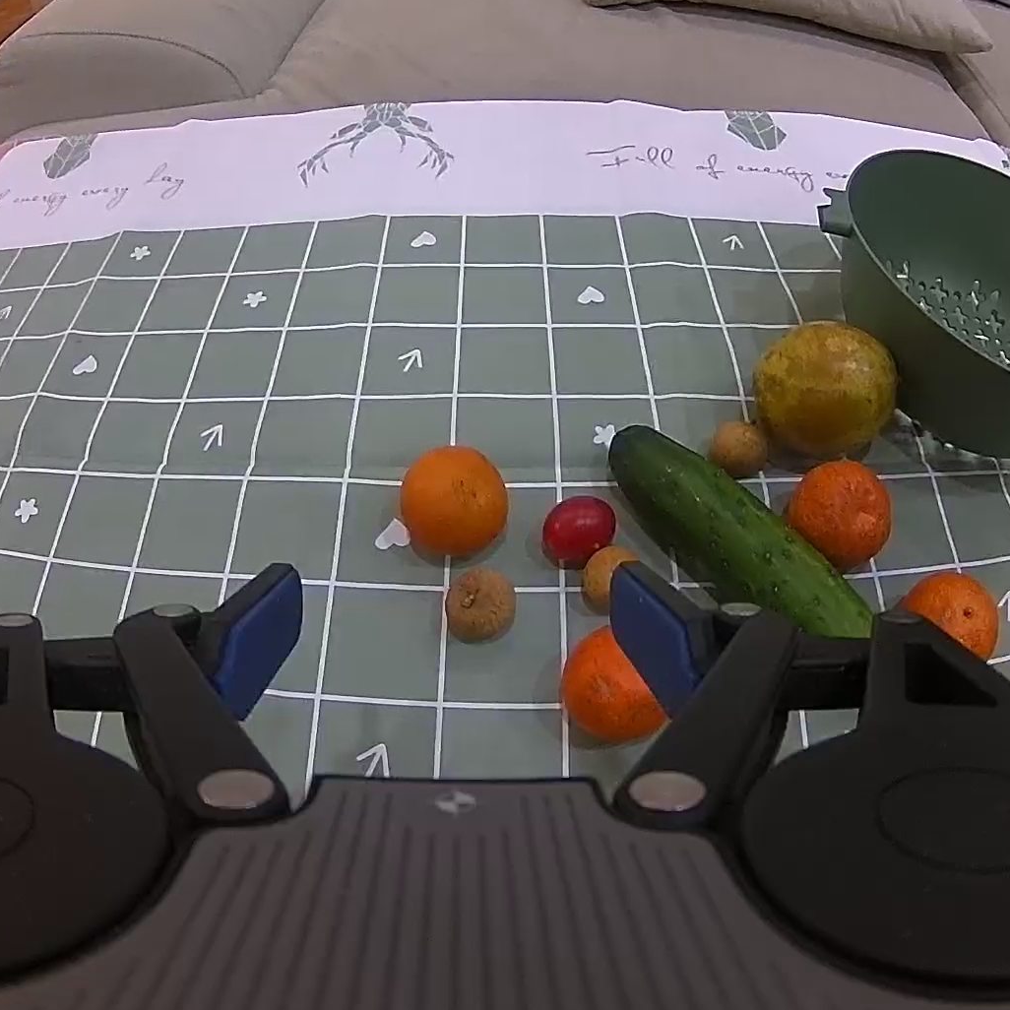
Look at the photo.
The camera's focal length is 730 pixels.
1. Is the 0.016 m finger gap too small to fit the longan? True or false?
True
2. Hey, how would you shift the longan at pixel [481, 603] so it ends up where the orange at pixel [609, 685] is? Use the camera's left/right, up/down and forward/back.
0.043 m right, 0.022 m down and 0.035 m back
